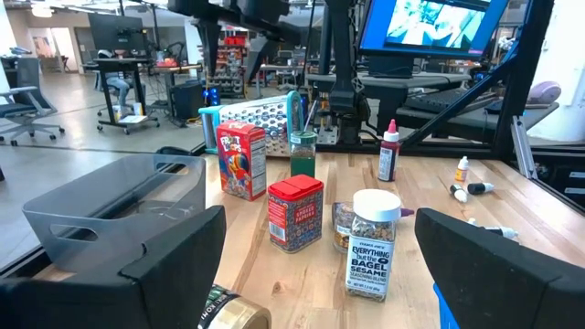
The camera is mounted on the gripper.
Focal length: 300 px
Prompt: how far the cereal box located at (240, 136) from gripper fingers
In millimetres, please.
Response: 406mm.

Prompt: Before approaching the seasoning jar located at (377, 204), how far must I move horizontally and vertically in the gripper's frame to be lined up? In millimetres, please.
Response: Right: 72mm; down: 82mm.

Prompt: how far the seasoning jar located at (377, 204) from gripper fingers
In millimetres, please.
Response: 204mm.

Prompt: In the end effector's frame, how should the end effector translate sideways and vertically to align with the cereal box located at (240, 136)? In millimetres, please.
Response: Left: 102mm; down: 65mm.

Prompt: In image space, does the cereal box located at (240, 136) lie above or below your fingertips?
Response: Above.

